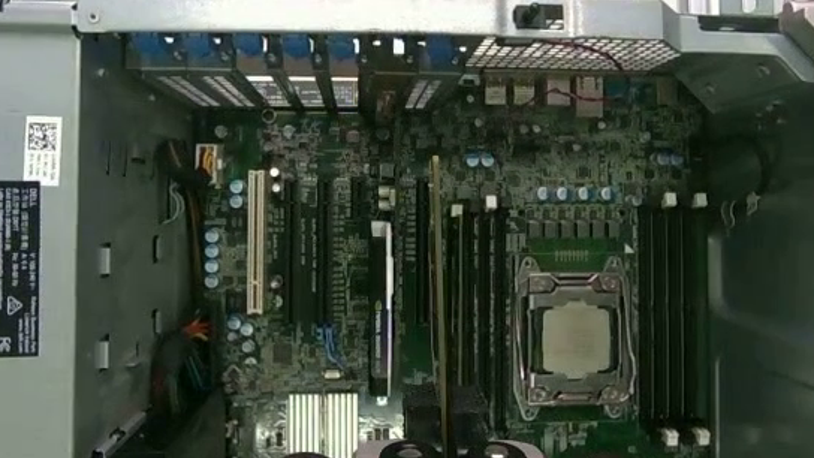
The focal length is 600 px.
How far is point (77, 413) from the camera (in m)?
0.220
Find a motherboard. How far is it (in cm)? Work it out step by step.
Pixel: (566, 222)
Edge pixels: (205, 283), (699, 277)
Size in the image = √((699 − 205)² + (283 − 277)²) = 494 px
Real size ≈ 31.2 cm
Depth = focal length × real size / size in the image = 600 × 31.2 / 494 = 37.9 cm
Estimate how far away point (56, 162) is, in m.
0.218
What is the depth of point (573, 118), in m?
0.382
